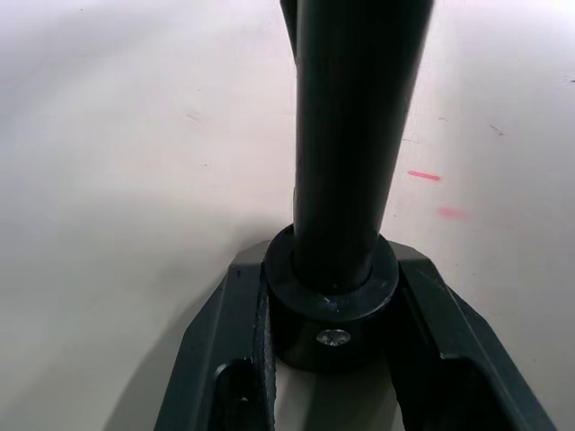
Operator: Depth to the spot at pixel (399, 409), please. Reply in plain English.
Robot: About 8.0 cm.
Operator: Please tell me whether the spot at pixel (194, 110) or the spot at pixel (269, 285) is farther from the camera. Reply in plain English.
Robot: My answer is the spot at pixel (194, 110).
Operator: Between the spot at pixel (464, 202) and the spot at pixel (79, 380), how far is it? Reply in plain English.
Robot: Best guess: 12.5 cm.
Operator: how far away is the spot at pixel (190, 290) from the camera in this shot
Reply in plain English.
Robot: That's 9.8 cm.
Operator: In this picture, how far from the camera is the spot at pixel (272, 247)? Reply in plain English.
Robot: That's 7.6 cm.
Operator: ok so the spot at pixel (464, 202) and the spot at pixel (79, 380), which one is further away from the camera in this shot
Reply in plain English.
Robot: The spot at pixel (464, 202), it's more distant.
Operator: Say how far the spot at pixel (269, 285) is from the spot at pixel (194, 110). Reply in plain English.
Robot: Straight line: 11.3 cm.
